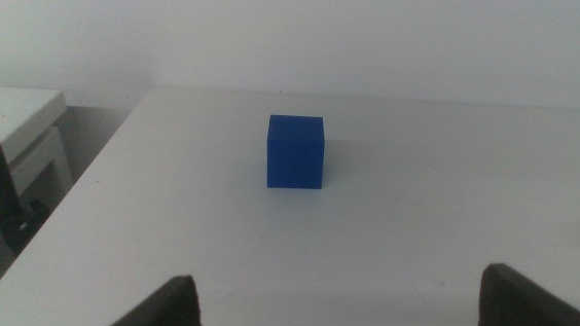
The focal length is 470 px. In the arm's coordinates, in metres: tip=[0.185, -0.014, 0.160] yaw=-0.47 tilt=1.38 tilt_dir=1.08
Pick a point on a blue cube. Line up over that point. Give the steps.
Blue cube: pixel (295, 134)
Going straight down, the gripper lands: below the image
Offset right in the image ~ -0.024 m
Offset up in the image ~ 0.293 m
Image right, in the arm's axes = (cos(yaw), sin(yaw)) = (cos(-0.47), sin(-0.47)) = (0.892, -0.453)
Image up, in the arm's axes = (-sin(yaw), cos(yaw)) = (0.453, 0.892)
Move = offset right * image right + offset up * image up = -0.024 * (0.892, -0.453) + 0.293 * (0.453, 0.892) = (0.111, 0.272) m
Target = tip + move = (0.185, -0.014) + (0.111, 0.272) = (0.296, 0.258) m
Length of the move = sqrt(0.111**2 + 0.272**2) = 0.294 m
Already lined up (within 0.02 m)? 0.294 >= 0.02, so no
